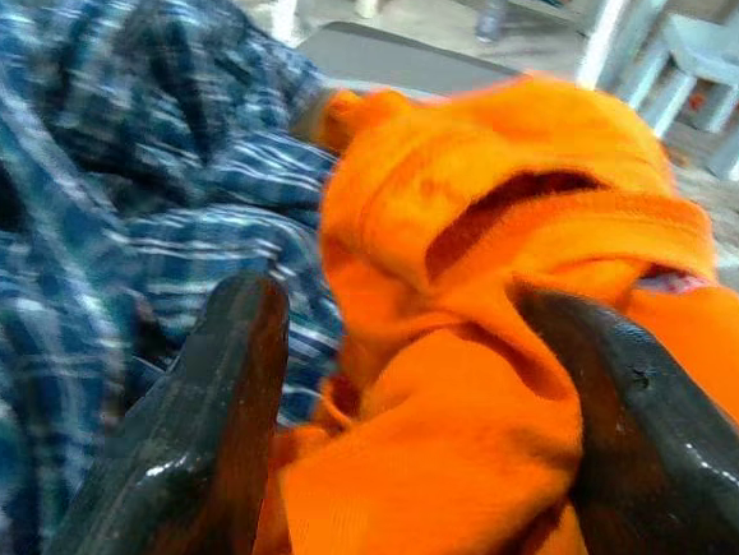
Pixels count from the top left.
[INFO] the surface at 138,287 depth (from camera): 13 centimetres
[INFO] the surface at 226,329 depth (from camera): 7 centimetres
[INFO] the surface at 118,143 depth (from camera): 18 centimetres
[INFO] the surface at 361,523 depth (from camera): 7 centimetres
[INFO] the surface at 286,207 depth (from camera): 20 centimetres
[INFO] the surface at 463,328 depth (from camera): 10 centimetres
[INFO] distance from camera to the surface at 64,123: 16 centimetres
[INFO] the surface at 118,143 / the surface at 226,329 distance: 14 centimetres
